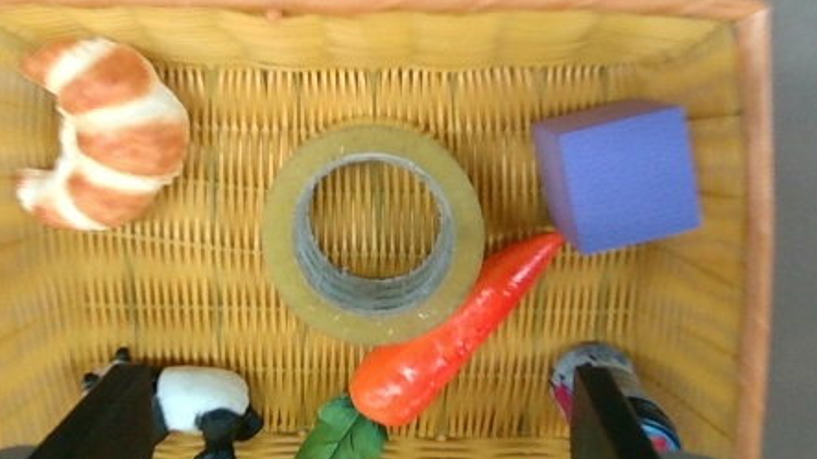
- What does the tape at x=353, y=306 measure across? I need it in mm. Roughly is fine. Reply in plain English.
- Side to side, the width of the tape at x=353, y=306 is about 109 millimetres.
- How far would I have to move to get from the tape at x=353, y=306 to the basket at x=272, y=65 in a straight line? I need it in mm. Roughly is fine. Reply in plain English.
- The distance of the tape at x=353, y=306 from the basket at x=272, y=65 is about 134 millimetres.
